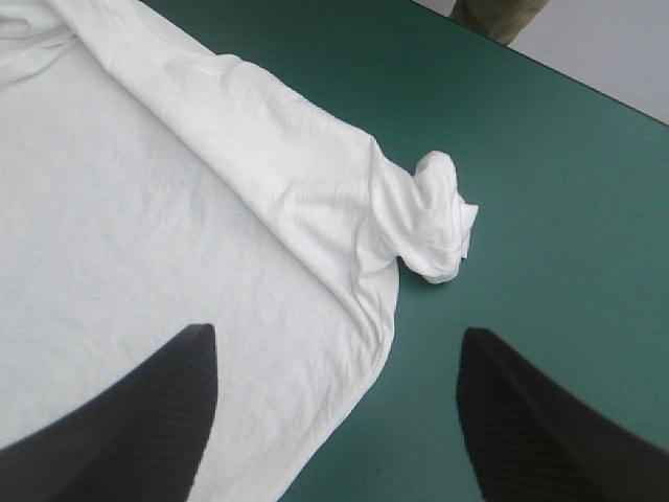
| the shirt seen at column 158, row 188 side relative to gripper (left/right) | Left |
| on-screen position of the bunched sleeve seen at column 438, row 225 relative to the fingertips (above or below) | Above |
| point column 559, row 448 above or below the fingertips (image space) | Below |
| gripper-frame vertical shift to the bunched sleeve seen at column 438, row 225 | 2.8 inches down |
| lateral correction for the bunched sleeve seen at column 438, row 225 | 3.2 inches right |
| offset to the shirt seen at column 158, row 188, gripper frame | 6.0 inches left, 2.1 inches down, 12.9 inches forward |
